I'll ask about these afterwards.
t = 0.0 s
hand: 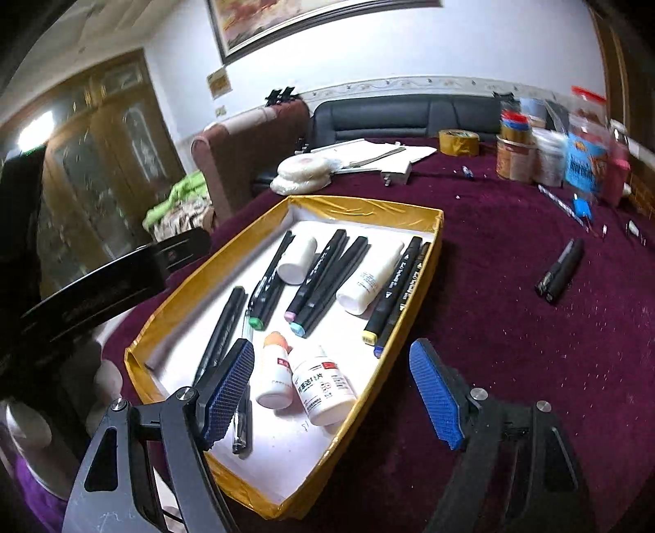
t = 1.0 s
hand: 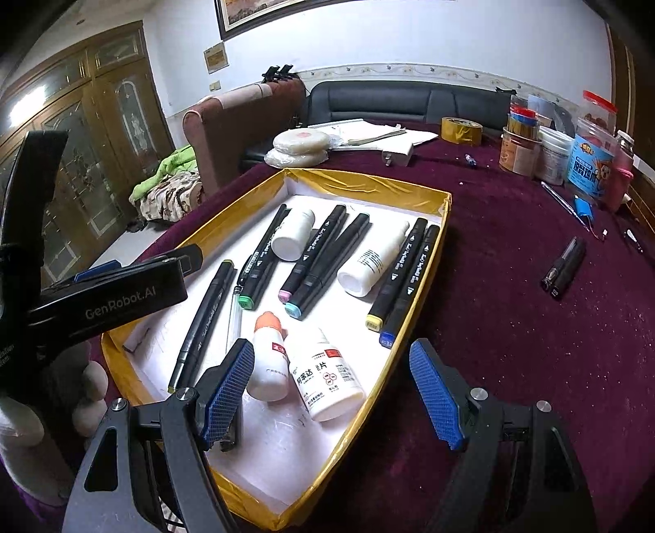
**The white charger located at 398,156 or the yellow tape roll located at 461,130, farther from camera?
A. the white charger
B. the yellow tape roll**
B.

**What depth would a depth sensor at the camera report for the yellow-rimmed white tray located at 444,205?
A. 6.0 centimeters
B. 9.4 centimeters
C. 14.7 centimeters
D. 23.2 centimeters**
D.

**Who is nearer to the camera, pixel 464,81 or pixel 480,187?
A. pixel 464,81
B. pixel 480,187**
B.

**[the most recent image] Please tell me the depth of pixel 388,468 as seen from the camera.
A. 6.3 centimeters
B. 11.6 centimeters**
B.

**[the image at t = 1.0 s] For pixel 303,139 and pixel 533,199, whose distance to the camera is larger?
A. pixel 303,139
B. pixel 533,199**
A.

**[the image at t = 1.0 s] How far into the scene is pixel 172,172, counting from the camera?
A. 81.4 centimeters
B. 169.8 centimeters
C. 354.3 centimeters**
B.

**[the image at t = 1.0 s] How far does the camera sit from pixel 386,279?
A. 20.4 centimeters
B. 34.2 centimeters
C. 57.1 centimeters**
A.

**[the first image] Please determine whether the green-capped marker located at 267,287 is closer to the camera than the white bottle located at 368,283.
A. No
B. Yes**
A.

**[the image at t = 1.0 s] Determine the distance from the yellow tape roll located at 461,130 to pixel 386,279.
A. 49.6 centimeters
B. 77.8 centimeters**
A.

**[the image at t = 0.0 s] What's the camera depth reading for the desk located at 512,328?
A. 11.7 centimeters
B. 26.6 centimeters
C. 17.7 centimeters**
C.

